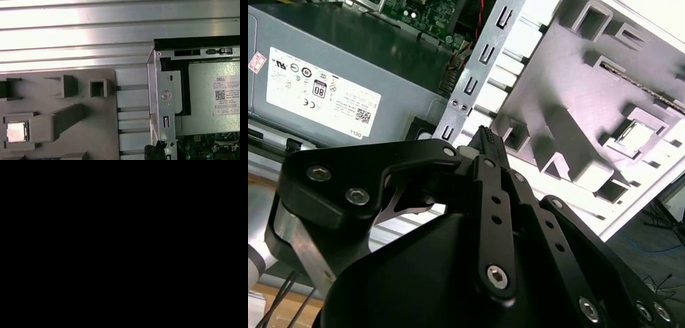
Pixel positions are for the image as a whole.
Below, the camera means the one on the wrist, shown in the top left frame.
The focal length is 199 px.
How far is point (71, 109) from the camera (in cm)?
31.3
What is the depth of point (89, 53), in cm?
37.1
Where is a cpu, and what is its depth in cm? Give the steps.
Position in the image: (17, 131)
Edges: (16, 122), (17, 142)
Size in pixels = sqrt((17 - 16)^2 + (142 - 122)^2) = 20 px
Actual size: about 3.4 cm
Distance = focal length * actual size / size in pixels = 199 * 3.4 / 20 = 33.8 cm
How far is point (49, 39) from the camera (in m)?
0.371
